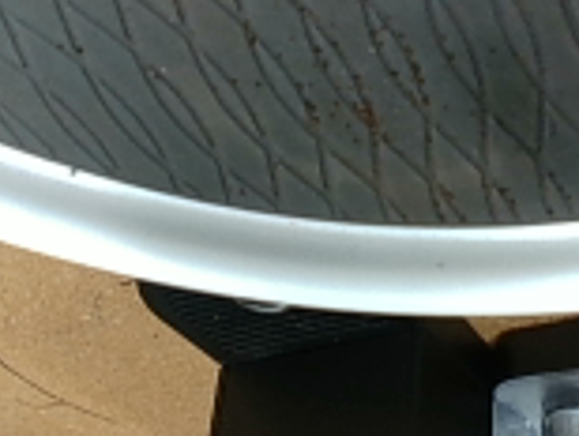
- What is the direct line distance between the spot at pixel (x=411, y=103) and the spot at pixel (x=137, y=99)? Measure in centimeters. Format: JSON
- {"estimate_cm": 4.6}
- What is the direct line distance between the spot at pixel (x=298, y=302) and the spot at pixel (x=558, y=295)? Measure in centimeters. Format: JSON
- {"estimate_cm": 4.9}
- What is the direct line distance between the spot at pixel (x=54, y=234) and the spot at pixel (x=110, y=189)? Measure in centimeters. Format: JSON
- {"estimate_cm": 1.3}
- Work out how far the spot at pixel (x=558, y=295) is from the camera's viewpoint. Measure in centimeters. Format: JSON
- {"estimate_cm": 20.7}
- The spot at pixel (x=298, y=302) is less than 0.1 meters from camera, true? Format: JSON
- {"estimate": false}
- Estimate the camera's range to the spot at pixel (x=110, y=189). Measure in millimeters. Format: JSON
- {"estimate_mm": 216}
